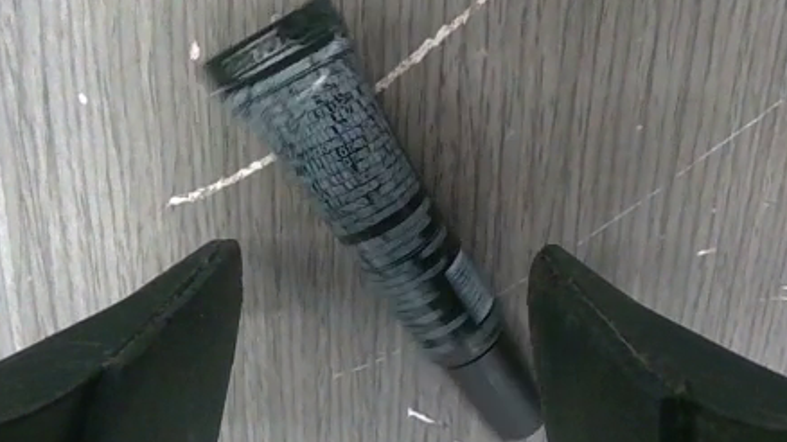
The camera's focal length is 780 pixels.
In the camera view, does sliding the black tube away from the black cap at <496, 383> mean moving it left or right? -> Left
If rows were numbered upward starting from the bottom edge, which of the black tube or the black cap at <496, 383> would be in a higher-numbered row? -> The black tube
To slide the black cap at <496, 383> away from the black tube, which way do I push it, right or left, from the camera's view? -> Right
With scissors working up from the picture's bottom, which of the black tube or the black cap at <496, 383> do they reach first? -> The black cap
